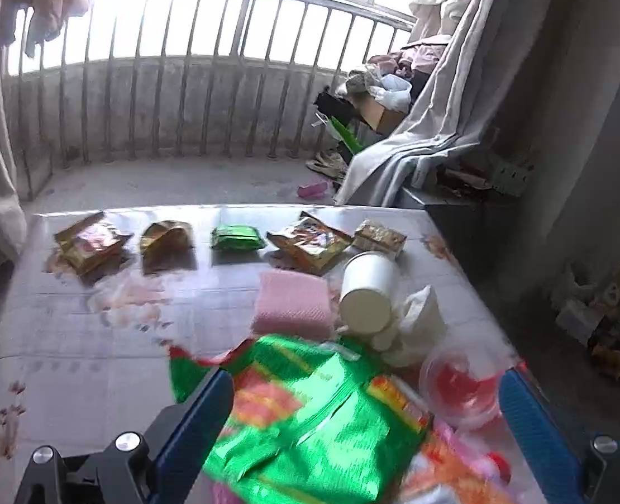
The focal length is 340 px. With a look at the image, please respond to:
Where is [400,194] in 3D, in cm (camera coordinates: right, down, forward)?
(27.0, -17.7, 100.4)

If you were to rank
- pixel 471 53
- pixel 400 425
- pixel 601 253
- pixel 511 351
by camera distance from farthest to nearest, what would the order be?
pixel 601 253
pixel 471 53
pixel 511 351
pixel 400 425

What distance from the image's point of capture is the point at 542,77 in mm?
1026

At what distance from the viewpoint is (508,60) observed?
843 mm

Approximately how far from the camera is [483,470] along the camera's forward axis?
0.200 m

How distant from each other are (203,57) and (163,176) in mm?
715

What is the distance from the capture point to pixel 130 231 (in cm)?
45.6

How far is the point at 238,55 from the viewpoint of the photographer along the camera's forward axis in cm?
172.4

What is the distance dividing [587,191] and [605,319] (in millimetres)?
557

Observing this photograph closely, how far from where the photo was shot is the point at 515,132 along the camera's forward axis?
3.836 feet

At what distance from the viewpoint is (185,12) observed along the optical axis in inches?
57.61

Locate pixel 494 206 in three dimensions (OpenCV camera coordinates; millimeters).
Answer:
(643, -172, 1073)

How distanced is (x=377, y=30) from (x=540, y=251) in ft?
5.336

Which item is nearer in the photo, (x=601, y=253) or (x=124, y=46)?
(x=601, y=253)

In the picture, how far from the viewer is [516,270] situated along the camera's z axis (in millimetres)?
1291

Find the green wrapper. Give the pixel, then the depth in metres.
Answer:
(318,441), 0.203 metres

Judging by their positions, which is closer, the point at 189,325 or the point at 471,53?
the point at 189,325

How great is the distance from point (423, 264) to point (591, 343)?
118.4cm
